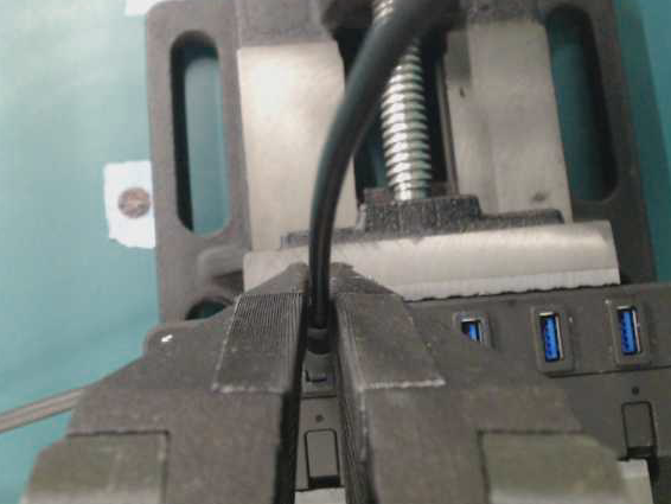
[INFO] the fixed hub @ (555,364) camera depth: 0.200 m
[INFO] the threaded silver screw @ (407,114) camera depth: 0.223 m
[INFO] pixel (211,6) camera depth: 0.263 m
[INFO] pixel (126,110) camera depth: 0.264 m
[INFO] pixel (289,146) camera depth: 0.235 m
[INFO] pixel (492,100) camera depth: 0.240 m
